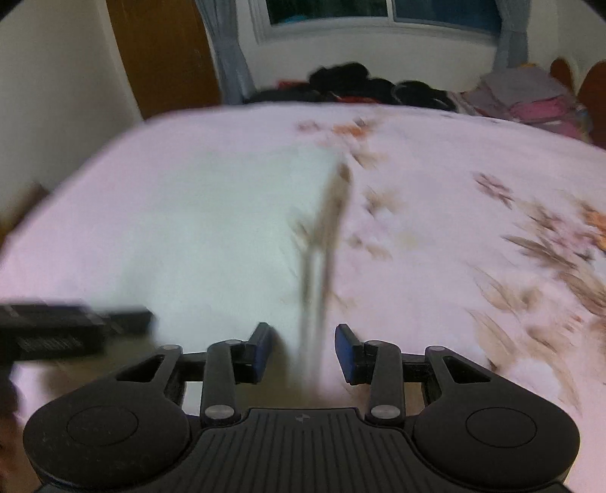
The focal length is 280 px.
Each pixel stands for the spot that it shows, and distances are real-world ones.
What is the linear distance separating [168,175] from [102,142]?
223.4 centimetres

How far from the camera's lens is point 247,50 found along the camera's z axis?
5.027ft

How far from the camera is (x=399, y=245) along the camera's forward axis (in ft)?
0.733

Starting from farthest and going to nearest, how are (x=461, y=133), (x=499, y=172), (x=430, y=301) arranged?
(x=461, y=133) > (x=499, y=172) > (x=430, y=301)

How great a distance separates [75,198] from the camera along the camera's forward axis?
14.34 inches

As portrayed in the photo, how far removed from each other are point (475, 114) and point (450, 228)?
1.377m

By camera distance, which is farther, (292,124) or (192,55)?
(192,55)

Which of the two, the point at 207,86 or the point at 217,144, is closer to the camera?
the point at 217,144

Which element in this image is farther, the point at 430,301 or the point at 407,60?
the point at 407,60

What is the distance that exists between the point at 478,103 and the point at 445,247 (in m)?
1.624

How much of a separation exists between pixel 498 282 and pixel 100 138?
2.630m

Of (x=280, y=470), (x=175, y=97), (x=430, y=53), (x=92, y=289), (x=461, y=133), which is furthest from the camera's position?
(x=175, y=97)

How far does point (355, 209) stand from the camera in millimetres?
263

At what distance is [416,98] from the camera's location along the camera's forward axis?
1002mm

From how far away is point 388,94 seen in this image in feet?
3.494

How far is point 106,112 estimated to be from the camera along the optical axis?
1724mm

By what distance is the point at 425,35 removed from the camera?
125.0 cm

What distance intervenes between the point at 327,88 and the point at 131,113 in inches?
75.33

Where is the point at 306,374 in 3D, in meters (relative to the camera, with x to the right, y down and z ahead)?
(0.002, 0.058, 0.138)

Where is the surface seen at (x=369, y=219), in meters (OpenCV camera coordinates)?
(0.061, -0.039, 0.251)

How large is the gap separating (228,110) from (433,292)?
1.795ft

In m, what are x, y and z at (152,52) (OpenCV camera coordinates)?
(-1.192, -1.653, 1.532)

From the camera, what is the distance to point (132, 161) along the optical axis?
420 mm
